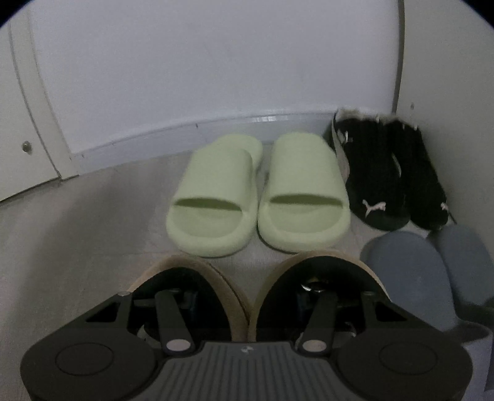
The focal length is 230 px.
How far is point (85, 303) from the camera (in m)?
0.22
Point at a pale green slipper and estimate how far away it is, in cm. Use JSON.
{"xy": [304, 208], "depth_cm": 26.0}
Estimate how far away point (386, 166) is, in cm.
28.2
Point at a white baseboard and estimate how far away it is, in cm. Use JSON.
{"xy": [167, 141], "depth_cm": 41.3}
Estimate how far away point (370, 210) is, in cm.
26.0
